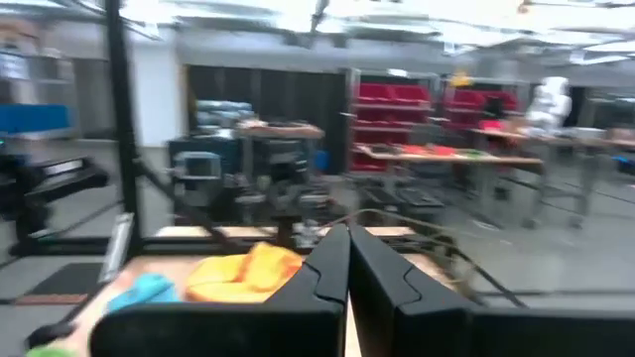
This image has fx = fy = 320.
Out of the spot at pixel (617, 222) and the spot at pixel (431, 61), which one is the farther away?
The spot at pixel (431, 61)
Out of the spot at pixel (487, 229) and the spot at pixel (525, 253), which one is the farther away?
The spot at pixel (487, 229)
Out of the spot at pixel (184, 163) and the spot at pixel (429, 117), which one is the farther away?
The spot at pixel (429, 117)
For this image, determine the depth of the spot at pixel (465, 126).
~4.18 m
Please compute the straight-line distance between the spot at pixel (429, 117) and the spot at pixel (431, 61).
~1.02 m
